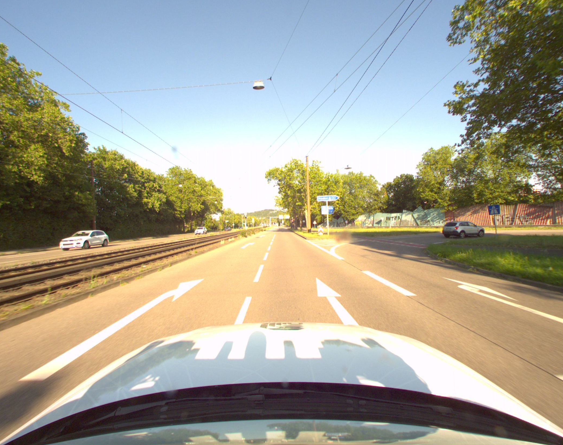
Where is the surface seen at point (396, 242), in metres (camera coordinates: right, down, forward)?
(10.09, 1.73, 23.00)

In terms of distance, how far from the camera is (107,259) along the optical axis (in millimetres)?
13033

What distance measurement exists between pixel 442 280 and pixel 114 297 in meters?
8.25

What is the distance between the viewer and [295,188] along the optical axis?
152 ft

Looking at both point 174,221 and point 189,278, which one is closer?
point 189,278

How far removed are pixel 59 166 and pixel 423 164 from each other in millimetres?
63978

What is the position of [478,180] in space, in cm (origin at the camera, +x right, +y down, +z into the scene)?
(3709, -786, 4967)

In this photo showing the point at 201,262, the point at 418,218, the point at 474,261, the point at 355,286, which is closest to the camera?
the point at 355,286

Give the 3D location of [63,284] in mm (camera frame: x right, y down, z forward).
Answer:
(-5606, 1572, 6642)

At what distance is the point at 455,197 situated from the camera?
6135 centimetres

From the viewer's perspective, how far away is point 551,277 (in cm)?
634

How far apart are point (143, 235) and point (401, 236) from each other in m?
45.6

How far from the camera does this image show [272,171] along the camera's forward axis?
4527 centimetres

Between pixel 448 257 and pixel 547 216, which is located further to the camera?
pixel 547 216

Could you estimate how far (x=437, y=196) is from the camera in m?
57.9

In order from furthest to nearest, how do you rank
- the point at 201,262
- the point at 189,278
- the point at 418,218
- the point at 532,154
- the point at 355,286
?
the point at 418,218 → the point at 532,154 → the point at 201,262 → the point at 189,278 → the point at 355,286

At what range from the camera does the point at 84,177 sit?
3591 cm

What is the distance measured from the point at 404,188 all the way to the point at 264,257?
222 feet

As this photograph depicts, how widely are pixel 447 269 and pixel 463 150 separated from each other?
8.23 meters

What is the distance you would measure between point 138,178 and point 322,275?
50.6 meters

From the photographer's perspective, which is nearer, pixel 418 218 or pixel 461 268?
pixel 461 268

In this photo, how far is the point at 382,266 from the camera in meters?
9.67

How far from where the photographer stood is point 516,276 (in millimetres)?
7119
